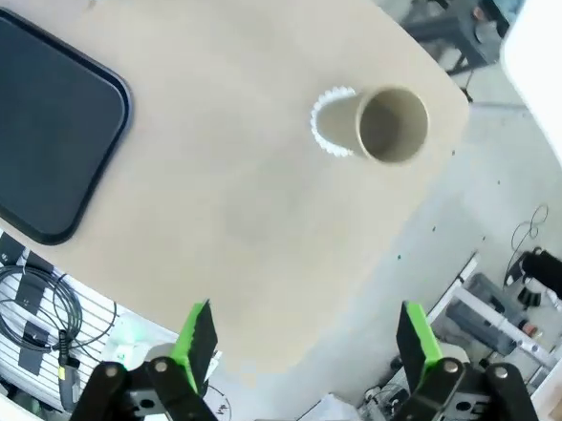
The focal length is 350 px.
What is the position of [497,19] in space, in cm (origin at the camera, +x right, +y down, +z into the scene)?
(78.7, -70.6, 93.1)

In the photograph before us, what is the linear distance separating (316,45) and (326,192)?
0.702 ft

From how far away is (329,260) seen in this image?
53.1 centimetres

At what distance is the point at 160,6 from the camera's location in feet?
1.242

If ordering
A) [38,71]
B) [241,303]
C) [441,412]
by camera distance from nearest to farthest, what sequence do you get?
[441,412], [38,71], [241,303]

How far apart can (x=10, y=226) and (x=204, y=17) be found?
408 mm

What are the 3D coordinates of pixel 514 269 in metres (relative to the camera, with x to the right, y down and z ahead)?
(1.579, 0.396, 1.913)

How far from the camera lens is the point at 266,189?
0.479m

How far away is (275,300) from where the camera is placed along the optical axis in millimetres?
531

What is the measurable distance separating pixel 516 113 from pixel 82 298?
1153 millimetres

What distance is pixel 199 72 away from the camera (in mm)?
416

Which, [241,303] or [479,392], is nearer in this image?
[479,392]

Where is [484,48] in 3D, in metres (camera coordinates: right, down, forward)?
(0.749, -0.608, 1.010)

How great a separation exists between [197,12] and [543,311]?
3222 millimetres

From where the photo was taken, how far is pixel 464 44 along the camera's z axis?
3.388 feet

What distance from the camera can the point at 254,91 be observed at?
0.439 meters

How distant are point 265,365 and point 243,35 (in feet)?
1.734

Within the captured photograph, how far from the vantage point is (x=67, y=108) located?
385mm

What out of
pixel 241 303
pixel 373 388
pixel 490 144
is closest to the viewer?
pixel 241 303

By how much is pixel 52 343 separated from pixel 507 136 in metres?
2.175

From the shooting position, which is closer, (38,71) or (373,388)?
(38,71)

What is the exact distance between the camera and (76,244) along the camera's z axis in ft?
1.440

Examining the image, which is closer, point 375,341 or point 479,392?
point 479,392
